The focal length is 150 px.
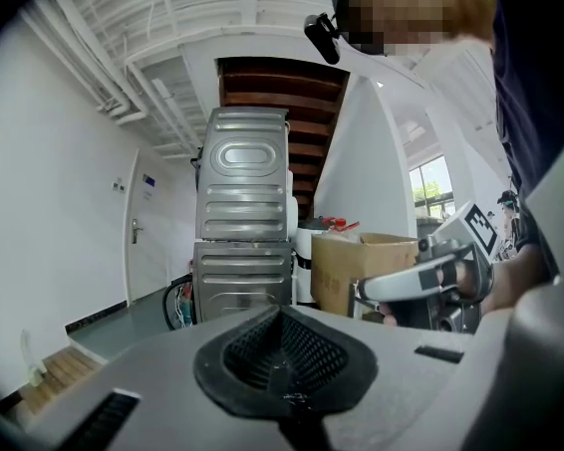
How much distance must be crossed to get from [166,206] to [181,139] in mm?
1229

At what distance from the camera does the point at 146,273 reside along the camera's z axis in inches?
68.14

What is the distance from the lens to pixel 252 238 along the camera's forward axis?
2.429 ft

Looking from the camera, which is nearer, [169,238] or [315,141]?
[315,141]

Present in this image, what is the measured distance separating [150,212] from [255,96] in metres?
2.18

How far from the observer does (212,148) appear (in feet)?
2.47

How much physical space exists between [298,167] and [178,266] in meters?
2.93

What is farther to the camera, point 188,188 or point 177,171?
point 188,188

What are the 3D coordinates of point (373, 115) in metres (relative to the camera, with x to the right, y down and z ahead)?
(0.817, -0.997, 1.071)

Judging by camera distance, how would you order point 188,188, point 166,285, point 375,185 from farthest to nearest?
point 188,188, point 166,285, point 375,185

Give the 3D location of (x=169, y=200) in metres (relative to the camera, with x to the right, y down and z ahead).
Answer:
(-2.082, -0.487, 2.403)

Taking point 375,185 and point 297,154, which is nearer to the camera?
point 375,185

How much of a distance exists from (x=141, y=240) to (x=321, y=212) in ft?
9.07

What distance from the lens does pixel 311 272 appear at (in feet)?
3.44

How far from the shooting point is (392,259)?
0.53m

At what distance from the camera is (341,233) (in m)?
0.80

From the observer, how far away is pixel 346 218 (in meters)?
1.65

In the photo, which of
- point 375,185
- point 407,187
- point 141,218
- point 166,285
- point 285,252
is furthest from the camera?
point 166,285

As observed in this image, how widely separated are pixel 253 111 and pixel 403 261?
1.15 m

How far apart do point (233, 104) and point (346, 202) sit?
1.61m

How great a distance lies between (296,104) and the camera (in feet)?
4.40

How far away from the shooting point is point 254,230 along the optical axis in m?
0.75

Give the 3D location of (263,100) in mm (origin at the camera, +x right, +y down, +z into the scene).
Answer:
(-184, -1295, 1294)
